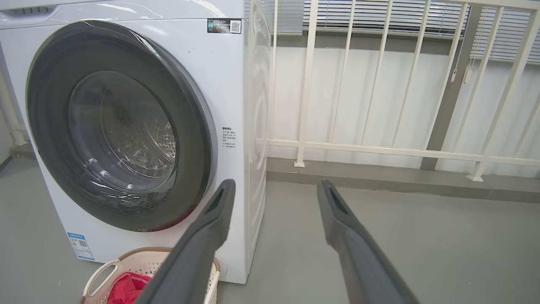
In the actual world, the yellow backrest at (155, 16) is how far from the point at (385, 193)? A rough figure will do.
I don't see a yellow backrest.

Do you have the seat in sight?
No.

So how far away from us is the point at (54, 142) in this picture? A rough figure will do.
Close to 0.5 m.

